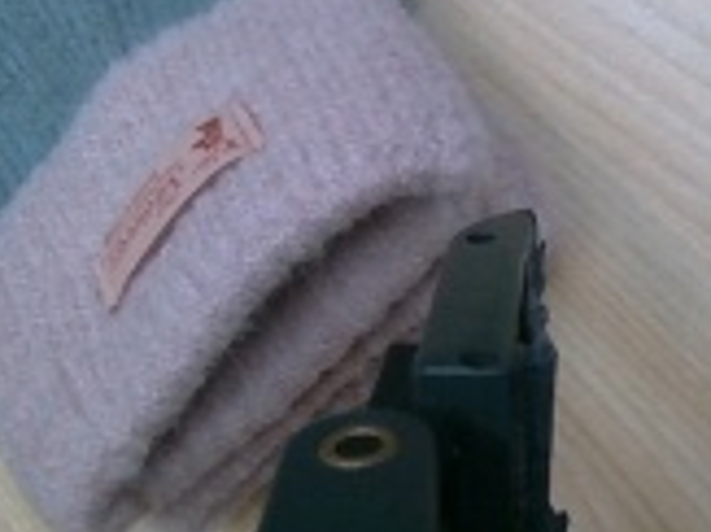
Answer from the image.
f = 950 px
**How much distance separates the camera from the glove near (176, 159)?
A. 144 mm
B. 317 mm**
A. 144 mm

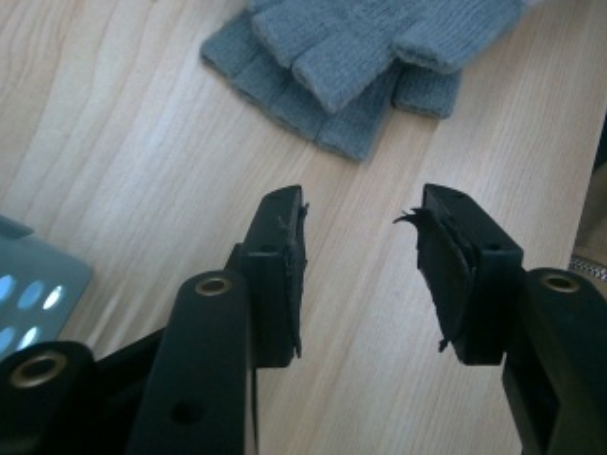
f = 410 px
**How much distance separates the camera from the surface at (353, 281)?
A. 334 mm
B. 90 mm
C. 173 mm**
C. 173 mm

